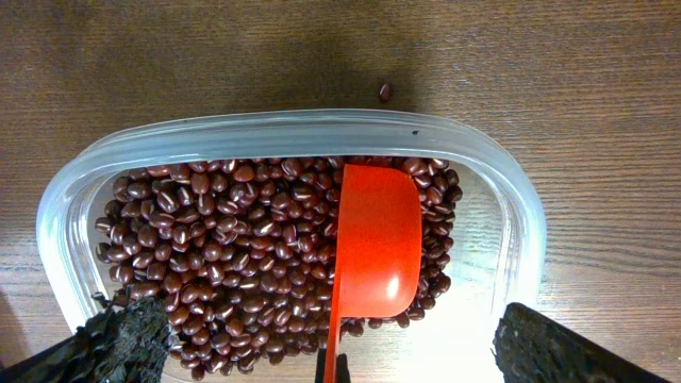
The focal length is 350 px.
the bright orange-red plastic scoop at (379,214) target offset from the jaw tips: 14 mm to the right, 17 mm up and 28 mm forward.
